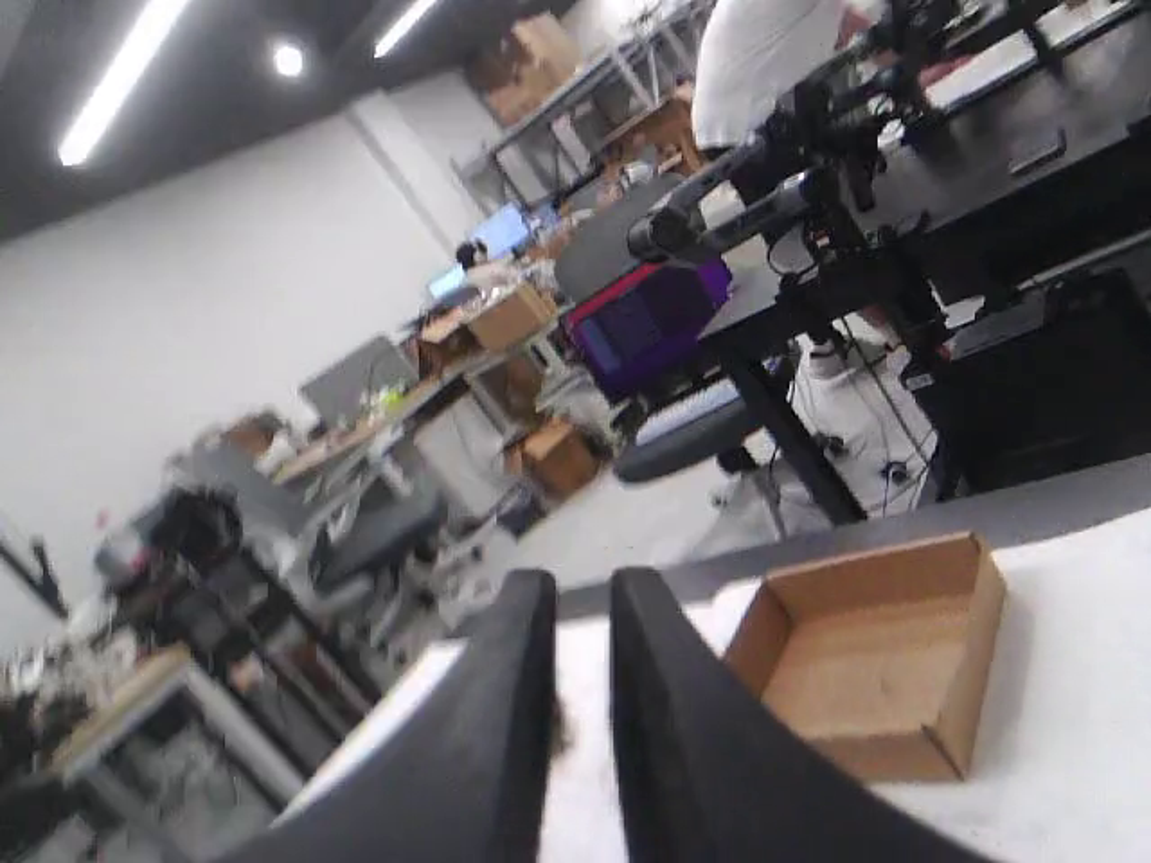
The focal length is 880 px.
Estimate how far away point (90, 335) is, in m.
4.46
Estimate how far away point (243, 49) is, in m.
4.68
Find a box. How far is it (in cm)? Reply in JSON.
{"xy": [522, 313], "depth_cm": 380.3}
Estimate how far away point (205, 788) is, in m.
3.13
